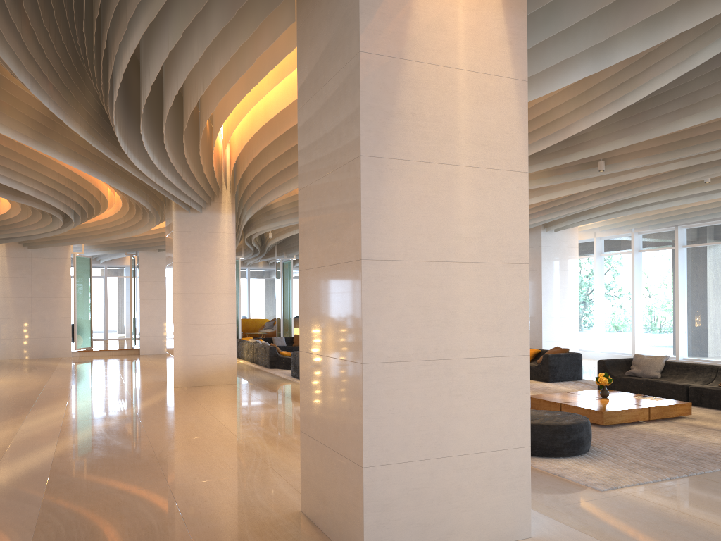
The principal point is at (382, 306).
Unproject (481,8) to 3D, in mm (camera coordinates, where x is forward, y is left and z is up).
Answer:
(4115, -653, 1961)

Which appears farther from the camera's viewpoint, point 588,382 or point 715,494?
point 588,382

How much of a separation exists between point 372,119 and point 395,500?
2.33m

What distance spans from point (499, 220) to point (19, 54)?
158 inches

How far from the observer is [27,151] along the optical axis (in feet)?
30.2

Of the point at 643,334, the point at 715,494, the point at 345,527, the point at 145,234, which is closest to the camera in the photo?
the point at 345,527

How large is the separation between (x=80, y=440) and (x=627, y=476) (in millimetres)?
6168

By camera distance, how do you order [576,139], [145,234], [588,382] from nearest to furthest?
1. [576,139]
2. [588,382]
3. [145,234]

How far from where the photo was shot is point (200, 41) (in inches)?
203

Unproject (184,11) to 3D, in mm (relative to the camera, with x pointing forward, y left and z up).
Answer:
(4460, 1409, 2106)

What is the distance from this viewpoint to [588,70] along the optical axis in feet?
17.1

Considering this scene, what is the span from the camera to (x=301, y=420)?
4.86 m

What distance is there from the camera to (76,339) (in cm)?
2063

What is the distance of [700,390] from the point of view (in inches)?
373

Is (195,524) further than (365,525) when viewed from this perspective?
Yes

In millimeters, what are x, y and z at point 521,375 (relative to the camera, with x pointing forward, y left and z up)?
(4245, -947, -471)

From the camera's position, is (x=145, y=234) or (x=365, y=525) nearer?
(x=365, y=525)

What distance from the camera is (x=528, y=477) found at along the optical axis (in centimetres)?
427

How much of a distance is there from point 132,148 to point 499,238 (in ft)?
19.4

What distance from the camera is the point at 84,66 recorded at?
6241 millimetres

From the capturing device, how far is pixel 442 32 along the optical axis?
399 cm

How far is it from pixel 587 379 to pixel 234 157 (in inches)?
333

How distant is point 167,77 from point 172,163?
2.53 metres
